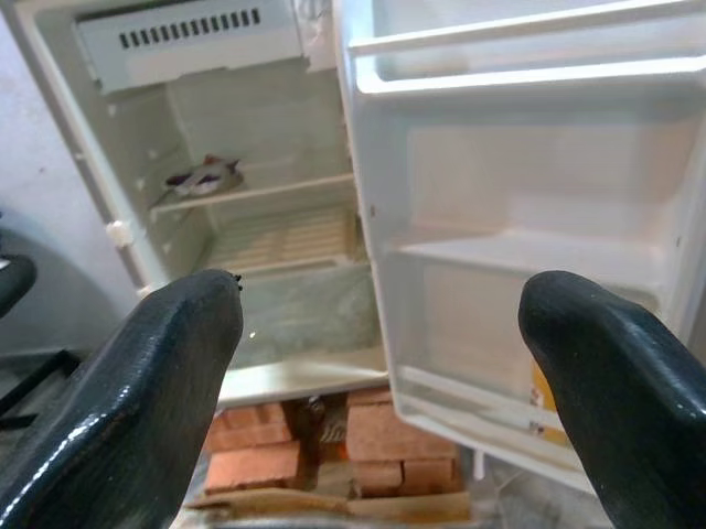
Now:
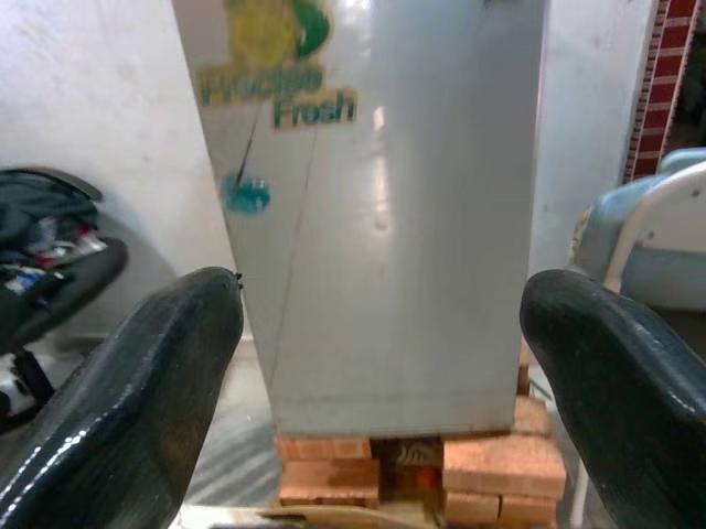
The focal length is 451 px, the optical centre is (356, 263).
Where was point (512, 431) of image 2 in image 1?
hidden
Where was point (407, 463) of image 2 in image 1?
[329, 440]
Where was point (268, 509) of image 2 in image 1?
[193, 501]
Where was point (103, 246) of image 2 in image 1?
[5, 263]
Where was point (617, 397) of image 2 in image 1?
on the gripper
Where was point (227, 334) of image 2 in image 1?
on the gripper
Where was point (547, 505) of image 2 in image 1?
[444, 464]
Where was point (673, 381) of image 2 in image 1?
on the gripper
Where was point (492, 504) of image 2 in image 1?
[395, 469]
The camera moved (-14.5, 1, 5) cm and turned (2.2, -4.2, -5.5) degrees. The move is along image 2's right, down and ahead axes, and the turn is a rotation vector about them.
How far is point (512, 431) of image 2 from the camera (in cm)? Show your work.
Match in image 1: hidden, so can't triangulate
Depth ≈ 83.8 cm
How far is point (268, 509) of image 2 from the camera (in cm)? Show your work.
Match in image 1: (193, 501)
Lens distortion: small
Without the rotation = (193, 501) rotated by (-2.2, 4.2, 5.5) degrees = (204, 502)
Disparity in x = 204 - 268 = -64 px
Pixels from centre = 204 - 356 = -152 px
Depth = (focal length · move right - pixels from centre · move ahead) / disparity = (451 · (-14.5) - (-152) · 5) / (-64) = (-6539.5 - (-760)) / (-64) = -5779.5 / (-64) = 90.3 cm
